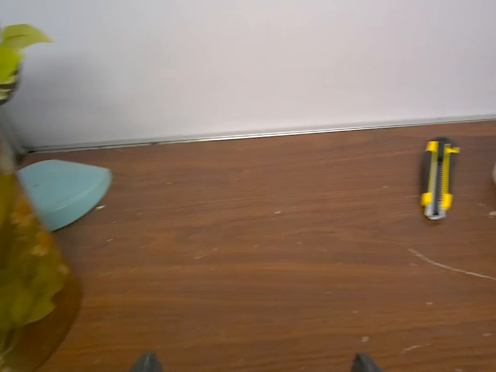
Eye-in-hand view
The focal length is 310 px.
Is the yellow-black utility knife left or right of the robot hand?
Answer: right
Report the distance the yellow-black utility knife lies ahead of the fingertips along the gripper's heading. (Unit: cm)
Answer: 33.7 centimetres
